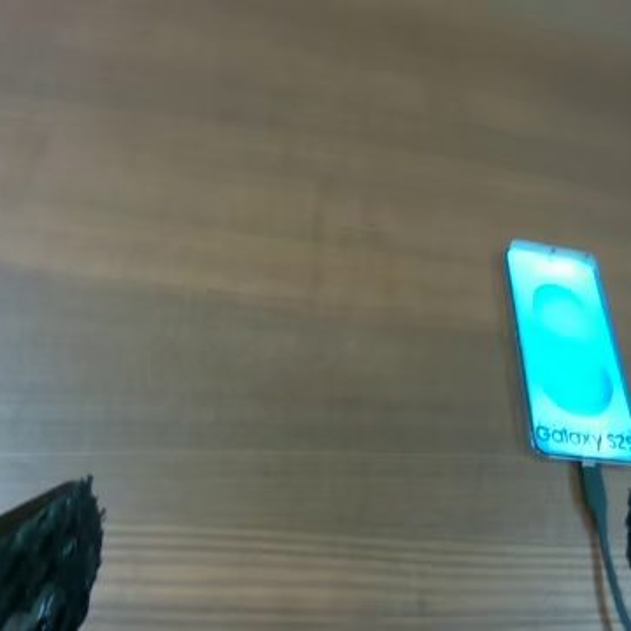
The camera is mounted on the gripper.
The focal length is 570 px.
**Relative to where the hand is now, is the phone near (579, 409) left or right? Reply in plain English.**
To reach the phone, the hand has to go right.

**how far ahead along the gripper direction is the phone
Measure in metres. No need to be exact. Reply in plain English.**
The axial distance from the jaws to the phone is 0.20 meters.

